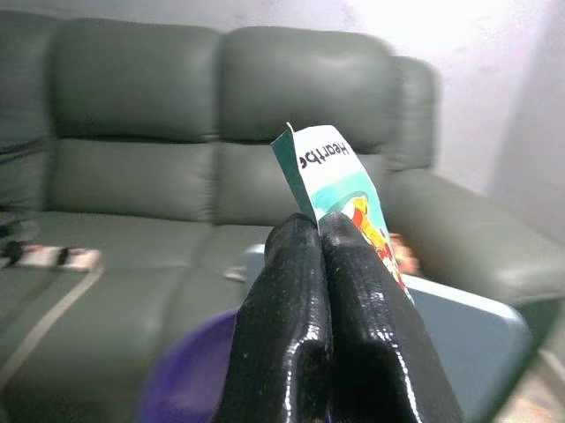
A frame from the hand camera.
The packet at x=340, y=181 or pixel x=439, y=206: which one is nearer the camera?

the packet at x=340, y=181

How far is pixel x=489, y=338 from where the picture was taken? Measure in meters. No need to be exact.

0.45 metres

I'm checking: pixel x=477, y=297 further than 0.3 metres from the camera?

yes

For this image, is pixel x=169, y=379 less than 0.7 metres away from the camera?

yes

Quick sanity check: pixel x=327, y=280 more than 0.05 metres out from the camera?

yes

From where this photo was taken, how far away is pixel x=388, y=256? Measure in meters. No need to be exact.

0.14 metres

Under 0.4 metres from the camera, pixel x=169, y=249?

no

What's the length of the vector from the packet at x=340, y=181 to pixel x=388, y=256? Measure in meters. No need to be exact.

0.04 metres

